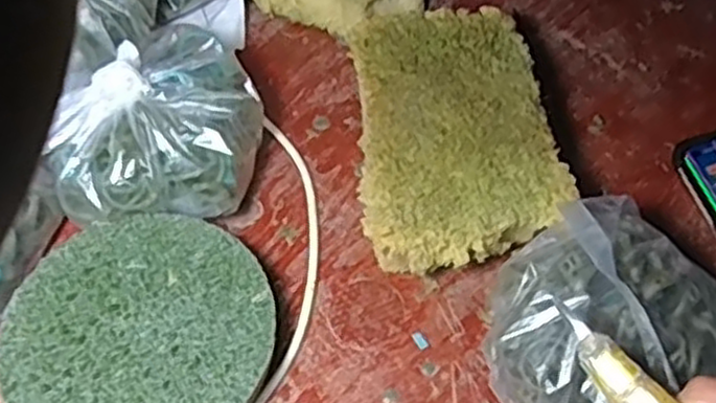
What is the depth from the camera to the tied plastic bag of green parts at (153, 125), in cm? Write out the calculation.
Edges: (50, 132), (263, 132)
True size across the view: about 10.1 cm
Size in pixels = 263 - 50 = 213 px
Focal length: about 800 px
Depth = focal length * true size / size in pixels = 800 * 10.1 / 213 = 37.9 cm
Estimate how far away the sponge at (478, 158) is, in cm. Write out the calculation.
Edges: (449, 9), (449, 269)
True size across the view: about 13.0 cm
Size in pixels = 269 - 9 = 260 px
Depth = focal length * true size / size in pixels = 800 * 13.0 / 260 = 40.0 cm
